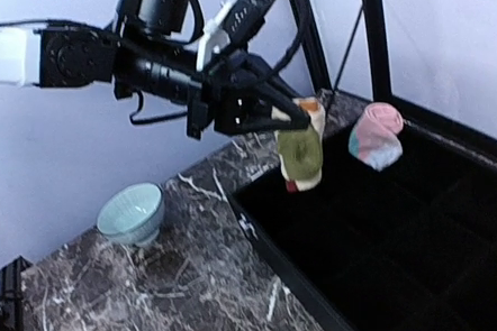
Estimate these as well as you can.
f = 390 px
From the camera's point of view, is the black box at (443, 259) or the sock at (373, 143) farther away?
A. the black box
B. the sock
B.
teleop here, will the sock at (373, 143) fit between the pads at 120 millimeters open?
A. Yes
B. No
A.
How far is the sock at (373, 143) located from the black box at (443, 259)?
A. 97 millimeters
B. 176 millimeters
B.
